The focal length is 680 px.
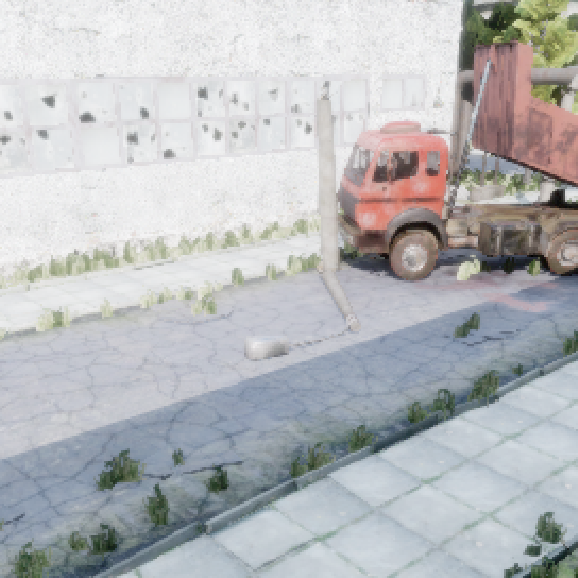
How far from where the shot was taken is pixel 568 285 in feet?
60.7

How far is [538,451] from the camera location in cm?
1001

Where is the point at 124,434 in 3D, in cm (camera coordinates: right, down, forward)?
(-262, 236, 1052)

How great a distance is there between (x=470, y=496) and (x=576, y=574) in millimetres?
1865

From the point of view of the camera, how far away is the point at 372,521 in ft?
27.2

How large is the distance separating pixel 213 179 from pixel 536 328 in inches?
489

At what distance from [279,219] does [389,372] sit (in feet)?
45.2

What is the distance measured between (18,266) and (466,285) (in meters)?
12.4

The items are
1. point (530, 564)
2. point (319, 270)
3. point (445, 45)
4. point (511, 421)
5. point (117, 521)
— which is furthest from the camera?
point (445, 45)

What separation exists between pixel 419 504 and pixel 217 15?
59.8 feet

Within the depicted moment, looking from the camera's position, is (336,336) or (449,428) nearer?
(449,428)

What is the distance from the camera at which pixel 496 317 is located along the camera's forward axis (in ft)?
52.4

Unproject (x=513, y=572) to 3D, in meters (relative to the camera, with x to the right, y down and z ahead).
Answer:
(2.48, 3.16, 7.20)

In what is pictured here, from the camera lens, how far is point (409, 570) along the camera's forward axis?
7408 millimetres

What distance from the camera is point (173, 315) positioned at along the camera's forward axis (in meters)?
16.2

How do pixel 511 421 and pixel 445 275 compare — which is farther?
pixel 445 275

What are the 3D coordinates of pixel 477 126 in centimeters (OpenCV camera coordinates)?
(540, -449, 2054)

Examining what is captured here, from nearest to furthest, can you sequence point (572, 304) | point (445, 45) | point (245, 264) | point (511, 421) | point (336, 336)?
point (511, 421) < point (336, 336) < point (572, 304) < point (245, 264) < point (445, 45)

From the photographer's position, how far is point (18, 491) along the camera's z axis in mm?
8939

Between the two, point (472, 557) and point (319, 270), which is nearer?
point (472, 557)

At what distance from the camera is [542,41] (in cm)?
3263

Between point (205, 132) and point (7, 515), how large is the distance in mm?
26712

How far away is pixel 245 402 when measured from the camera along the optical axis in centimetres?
1164
